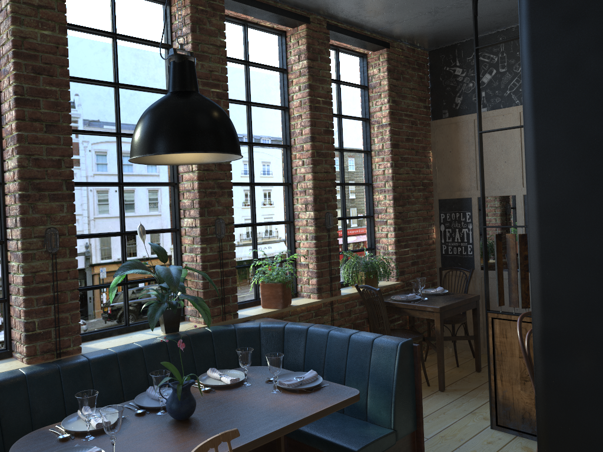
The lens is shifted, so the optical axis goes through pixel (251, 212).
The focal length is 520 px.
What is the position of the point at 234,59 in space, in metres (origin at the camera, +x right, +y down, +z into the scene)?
(-0.15, -1.26, 4.26)

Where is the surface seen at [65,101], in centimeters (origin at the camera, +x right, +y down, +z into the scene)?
(-110, -65, 305)

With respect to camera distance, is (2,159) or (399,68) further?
(399,68)

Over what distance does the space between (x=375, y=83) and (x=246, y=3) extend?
1936mm

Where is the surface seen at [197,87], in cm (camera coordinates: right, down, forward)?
(-25, -58, 239)

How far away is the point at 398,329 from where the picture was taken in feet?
15.8

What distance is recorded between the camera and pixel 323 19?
4623 mm

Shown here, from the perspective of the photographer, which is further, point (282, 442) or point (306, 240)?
point (306, 240)

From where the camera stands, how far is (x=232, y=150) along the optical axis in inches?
89.8

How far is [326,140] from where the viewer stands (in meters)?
4.60

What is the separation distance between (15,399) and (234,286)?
1674 millimetres

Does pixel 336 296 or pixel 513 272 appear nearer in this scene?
pixel 513 272

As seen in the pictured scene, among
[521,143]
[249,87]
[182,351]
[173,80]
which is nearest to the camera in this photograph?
[173,80]

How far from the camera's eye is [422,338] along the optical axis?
4556mm

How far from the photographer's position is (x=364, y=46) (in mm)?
5201

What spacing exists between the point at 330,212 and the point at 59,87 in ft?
8.15

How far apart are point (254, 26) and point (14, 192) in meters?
2.52

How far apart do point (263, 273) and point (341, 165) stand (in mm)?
1481

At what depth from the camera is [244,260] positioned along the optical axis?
4.31 meters

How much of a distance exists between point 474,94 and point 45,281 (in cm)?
461

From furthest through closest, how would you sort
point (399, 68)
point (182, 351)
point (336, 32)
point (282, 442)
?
point (399, 68), point (336, 32), point (182, 351), point (282, 442)

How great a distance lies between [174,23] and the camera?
3817 millimetres

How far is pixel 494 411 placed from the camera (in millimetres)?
3626
